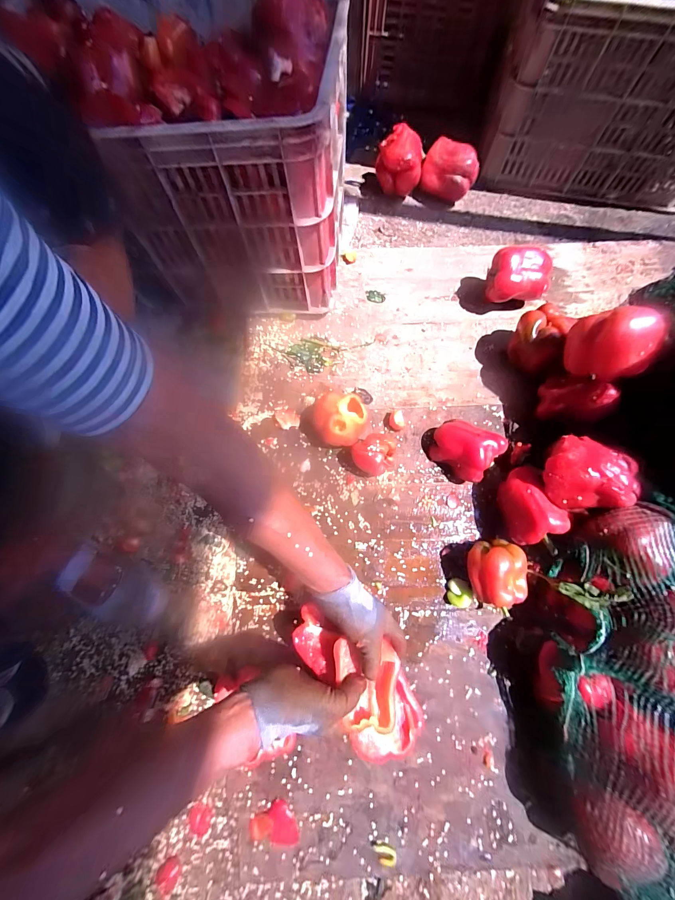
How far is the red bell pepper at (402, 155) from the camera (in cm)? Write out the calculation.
Edge pixels: (407, 123), (392, 196)
True size ≈ 17.1 cm
Apparent size = √((407 − 392)² + (196 − 123)²) = 75 px
Focal length ≈ 310 px
Distance = focal length × true size / apparent size = 310 × 17.1 / 75 = 70.7 cm
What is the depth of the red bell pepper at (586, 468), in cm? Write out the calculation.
Edge pixels: (542, 474), (639, 474)
True size ≈ 13.6 cm
Apparent size = 639 − 542 = 97 px
Distance = focal length × true size / apparent size = 310 × 13.6 / 97 = 43.5 cm
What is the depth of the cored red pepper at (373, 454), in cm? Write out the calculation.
Edge pixels: (350, 452), (395, 452)
True size ≈ 7.6 cm
Apparent size = 395 − 350 = 45 px
Distance = focal length × true size / apparent size = 310 × 7.6 / 45 = 52.4 cm
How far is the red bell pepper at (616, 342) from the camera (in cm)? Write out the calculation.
Edge pixels: (562, 354), (670, 330)
True size ≈ 16.2 cm
Apparent size = √((670 − 562)² + (354 − 330)²) = 111 px
Distance = focal length × true size / apparent size = 310 × 16.2 / 111 = 45.2 cm
